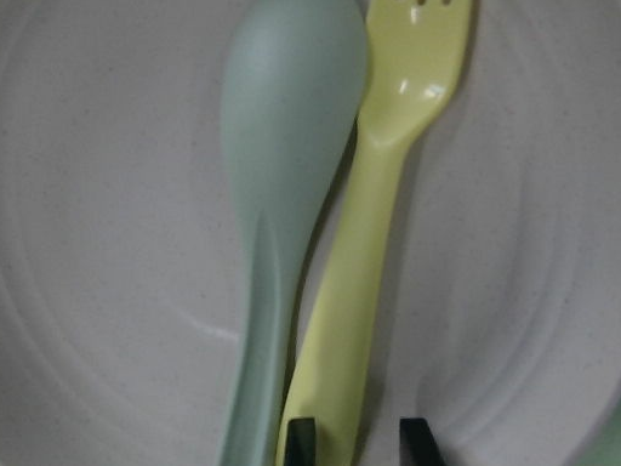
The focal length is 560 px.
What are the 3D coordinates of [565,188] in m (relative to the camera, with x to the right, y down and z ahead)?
(0.062, -0.011, 0.136)

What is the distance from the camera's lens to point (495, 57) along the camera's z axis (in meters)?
0.137

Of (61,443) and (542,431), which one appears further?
(61,443)

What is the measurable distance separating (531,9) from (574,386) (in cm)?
8.8

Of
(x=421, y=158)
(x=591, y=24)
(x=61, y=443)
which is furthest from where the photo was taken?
(x=61, y=443)

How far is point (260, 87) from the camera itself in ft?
0.440

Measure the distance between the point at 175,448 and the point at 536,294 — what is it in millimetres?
114

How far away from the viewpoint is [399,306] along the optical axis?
0.155 metres

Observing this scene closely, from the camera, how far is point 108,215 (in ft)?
0.539

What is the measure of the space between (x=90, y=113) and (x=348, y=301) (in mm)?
89

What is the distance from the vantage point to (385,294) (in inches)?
6.11

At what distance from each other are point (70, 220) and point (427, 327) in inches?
4.22

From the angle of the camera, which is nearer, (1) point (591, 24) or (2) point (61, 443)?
(1) point (591, 24)

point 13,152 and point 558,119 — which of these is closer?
point 558,119

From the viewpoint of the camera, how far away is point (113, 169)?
0.530ft

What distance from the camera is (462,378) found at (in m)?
0.154

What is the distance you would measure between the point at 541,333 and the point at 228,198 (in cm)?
9.1

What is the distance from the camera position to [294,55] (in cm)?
13.3

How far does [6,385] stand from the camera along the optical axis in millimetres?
166

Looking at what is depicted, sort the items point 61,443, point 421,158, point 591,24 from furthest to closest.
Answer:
1. point 61,443
2. point 421,158
3. point 591,24

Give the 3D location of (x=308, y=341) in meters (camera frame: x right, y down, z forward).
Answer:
(-0.001, 0.030, 0.155)

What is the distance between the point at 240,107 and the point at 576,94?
0.078 m

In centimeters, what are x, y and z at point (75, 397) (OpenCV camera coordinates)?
(-7.2, 5.1, 17.2)
